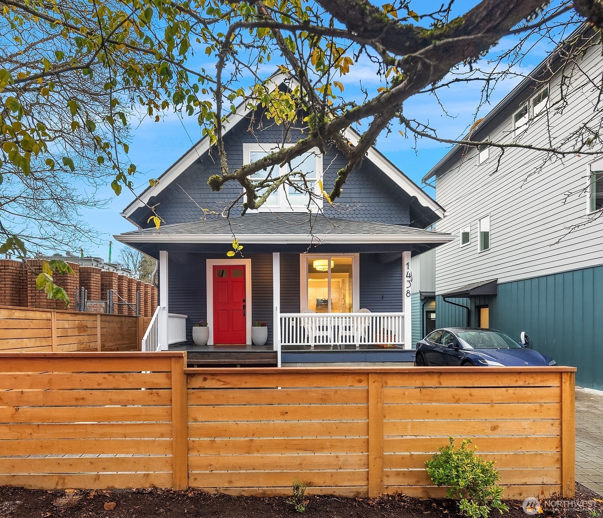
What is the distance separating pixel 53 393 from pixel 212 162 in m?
8.24

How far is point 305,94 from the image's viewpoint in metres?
3.87

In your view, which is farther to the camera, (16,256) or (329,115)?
(329,115)

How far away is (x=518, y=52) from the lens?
425 centimetres

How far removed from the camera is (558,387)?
3.82 meters

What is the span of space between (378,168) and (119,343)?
29.1 ft

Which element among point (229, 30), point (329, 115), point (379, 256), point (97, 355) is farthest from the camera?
point (379, 256)

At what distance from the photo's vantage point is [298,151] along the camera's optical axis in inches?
134

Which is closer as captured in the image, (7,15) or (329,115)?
(329,115)

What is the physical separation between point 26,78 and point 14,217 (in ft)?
16.2

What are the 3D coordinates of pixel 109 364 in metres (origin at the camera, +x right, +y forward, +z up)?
(-1.75, 3.73, -0.97)

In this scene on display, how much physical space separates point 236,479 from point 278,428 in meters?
0.59

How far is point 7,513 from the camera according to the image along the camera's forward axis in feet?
10.8

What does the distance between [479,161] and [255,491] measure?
49.8 feet

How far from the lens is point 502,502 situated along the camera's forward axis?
3692mm

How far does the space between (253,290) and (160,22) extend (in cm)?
658

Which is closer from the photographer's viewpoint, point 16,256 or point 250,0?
point 250,0

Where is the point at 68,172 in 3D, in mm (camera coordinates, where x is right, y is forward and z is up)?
(-4894, 8575, 1820)

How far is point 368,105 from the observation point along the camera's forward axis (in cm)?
302

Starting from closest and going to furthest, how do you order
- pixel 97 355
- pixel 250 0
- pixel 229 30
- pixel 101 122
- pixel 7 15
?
pixel 250 0
pixel 229 30
pixel 97 355
pixel 7 15
pixel 101 122

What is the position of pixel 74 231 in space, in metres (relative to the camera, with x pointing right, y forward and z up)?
(-4.93, 8.86, 0.60)

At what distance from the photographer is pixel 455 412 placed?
376cm

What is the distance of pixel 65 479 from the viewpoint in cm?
362
